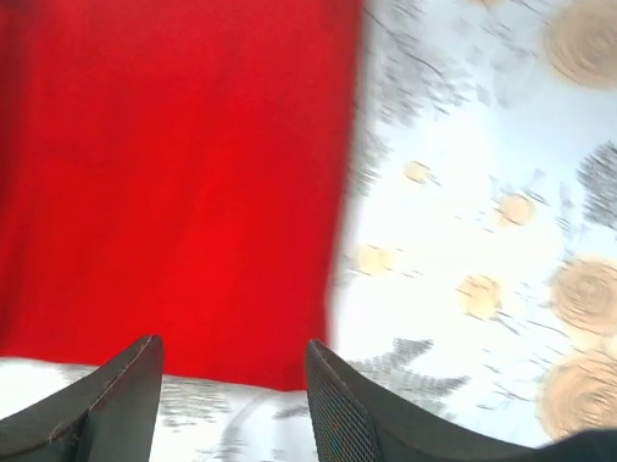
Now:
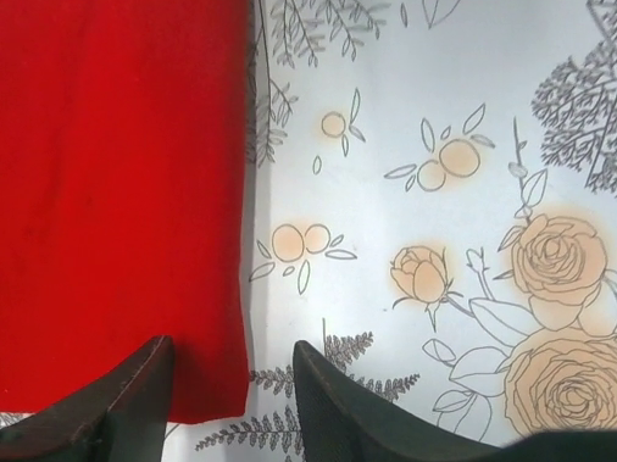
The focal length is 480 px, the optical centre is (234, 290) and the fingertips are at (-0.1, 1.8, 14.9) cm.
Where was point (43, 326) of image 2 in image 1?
[162, 303]
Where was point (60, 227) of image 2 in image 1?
[187, 226]
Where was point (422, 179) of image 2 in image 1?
[485, 222]
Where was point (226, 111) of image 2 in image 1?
[334, 152]
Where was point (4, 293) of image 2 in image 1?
[133, 273]
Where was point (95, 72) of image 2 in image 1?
[232, 110]
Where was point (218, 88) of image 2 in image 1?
[331, 134]
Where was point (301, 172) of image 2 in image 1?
[387, 206]
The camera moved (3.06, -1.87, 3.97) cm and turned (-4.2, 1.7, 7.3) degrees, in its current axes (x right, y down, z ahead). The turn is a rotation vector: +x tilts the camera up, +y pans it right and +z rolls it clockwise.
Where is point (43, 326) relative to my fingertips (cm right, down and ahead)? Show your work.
Match in image 1: (162, 303)
Lens distortion: small
With the camera's turn undone = (162, 303) rotated by (4.2, -1.7, -7.3) degrees = (147, 278)
Shift in x = 147 - 43 = 104 px
Pixels from centre = 147 - 234 = -87 px
Depth = (focal length * move right - pixels from centre * move ahead) / shift = (480 * 3.06 - (-87) * 3.97) / 104 = (1468.8 - (-345.39)) / 104 = 1814.19 / 104 = 17.4 cm
Right of the camera = (x - centre x) * depth / focal length = (43 - 234) * 17.4 / 480 = -6.9 cm
Down from the camera = (y - centre y) * depth / focal length = (326 - 290) * 17.4 / 480 = 1.3 cm
Offset = (right, down, depth) - fingertips = (-6.9, 1.3, 17.4) - (-0.1, 1.8, 14.9) = (-6.8, -0.5, 2.5) cm
Between the fingers? no
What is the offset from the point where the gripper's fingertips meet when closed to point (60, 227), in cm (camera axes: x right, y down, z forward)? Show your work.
Match in image 1: (187, 226)
Lens distortion: small
With the camera's turn undone = (187, 226) rotated by (4.2, -1.7, -7.3) degrees = (162, 197)
Shift in x = 162 - 60 = 102 px
Pixels from centre = 162 - 234 = -72 px
Depth = (focal length * move right - pixels from centre * move ahead) / shift = (480 * 3.06 - (-72) * 3.97) / 102 = (1468.8 - (-285.84)) / 102 = 1754.64 / 102 = 17.2 cm
Right of the camera = (x - centre x) * depth / focal length = (60 - 234) * 17.2 / 480 = -6.2 cm
Down from the camera = (y - centre y) * depth / focal length = (227 - 290) * 17.2 / 480 = -2.3 cm
Offset = (right, down, depth) - fingertips = (-6.2, -2.3, 17.2) - (-0.1, 1.8, 14.9) = (-6.1, -4.1, 2.3) cm
Between the fingers? no
